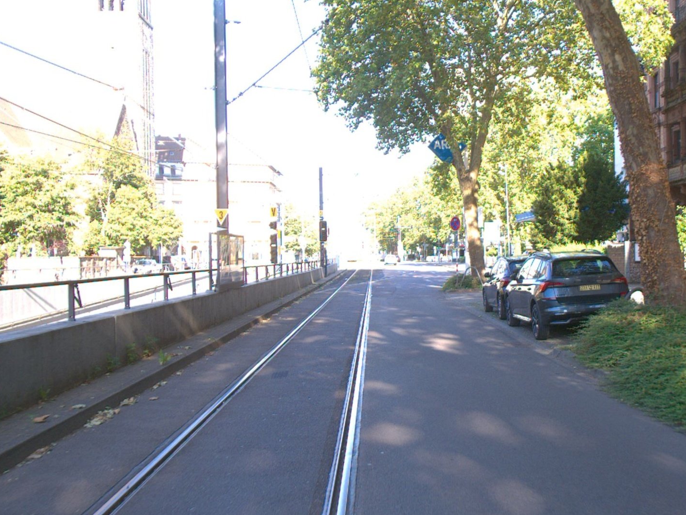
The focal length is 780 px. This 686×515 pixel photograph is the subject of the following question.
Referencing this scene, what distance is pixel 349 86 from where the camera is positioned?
122ft

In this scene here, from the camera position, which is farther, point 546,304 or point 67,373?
point 546,304

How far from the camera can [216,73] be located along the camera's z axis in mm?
17848

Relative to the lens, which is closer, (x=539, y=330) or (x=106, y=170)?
(x=539, y=330)

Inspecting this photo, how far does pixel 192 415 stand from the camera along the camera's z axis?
25.0ft

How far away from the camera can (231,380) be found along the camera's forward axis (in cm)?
959

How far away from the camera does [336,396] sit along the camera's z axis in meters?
8.36

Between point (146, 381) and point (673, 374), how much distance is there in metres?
5.85

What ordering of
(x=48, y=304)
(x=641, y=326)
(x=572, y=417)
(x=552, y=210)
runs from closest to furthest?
(x=572, y=417), (x=641, y=326), (x=48, y=304), (x=552, y=210)

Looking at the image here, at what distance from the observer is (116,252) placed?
7488 centimetres

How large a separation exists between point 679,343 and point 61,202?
44768mm

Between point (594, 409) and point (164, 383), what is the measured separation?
4.98 metres

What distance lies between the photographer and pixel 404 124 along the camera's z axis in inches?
1626

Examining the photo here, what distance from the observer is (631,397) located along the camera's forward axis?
7.98m

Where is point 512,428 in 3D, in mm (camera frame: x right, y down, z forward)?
(1477, 1414, 6682)

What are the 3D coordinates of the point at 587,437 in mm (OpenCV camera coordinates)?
(2026, 1424, 6343)

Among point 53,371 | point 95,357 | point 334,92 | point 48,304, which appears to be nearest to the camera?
point 53,371

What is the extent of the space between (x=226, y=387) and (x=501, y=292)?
1109 centimetres

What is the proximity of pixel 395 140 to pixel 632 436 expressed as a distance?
30.0 m

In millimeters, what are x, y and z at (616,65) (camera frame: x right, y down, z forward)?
(4103, -2751, 11409)

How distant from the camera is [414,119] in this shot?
114 ft

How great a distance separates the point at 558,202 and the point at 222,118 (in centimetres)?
2887

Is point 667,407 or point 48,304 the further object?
point 48,304
